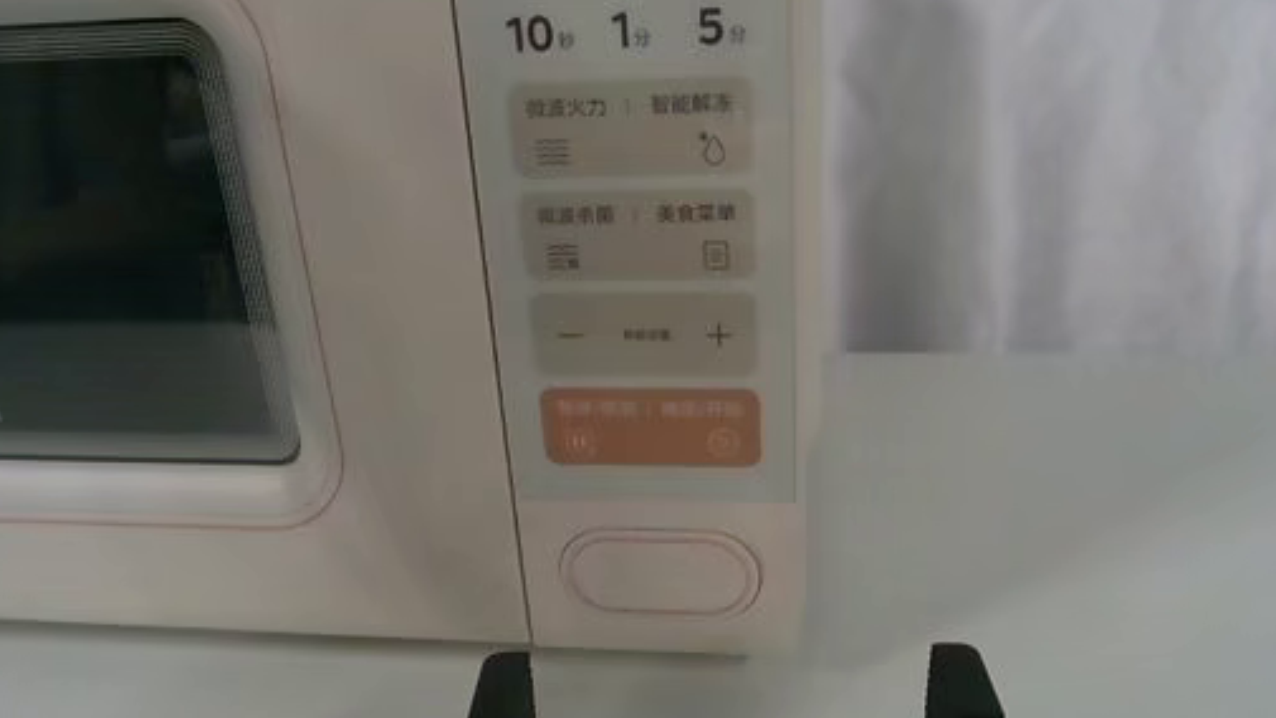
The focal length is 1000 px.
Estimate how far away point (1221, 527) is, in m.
0.369
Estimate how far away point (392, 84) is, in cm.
24.1
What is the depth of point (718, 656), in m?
0.314
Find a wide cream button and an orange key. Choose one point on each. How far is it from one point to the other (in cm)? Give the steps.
Wide cream button: pixel (663, 575), depth ≈ 28.5 cm
Orange key: pixel (648, 431), depth ≈ 26.7 cm
Offset in the image plane ≈ 4.3 cm
Depth offset = 28.5 - 26.7 = 1.8 cm
Total distance = √(offset in the image plane² + depth offset²) = √(4.3² + 1.8²) = 4.7 cm
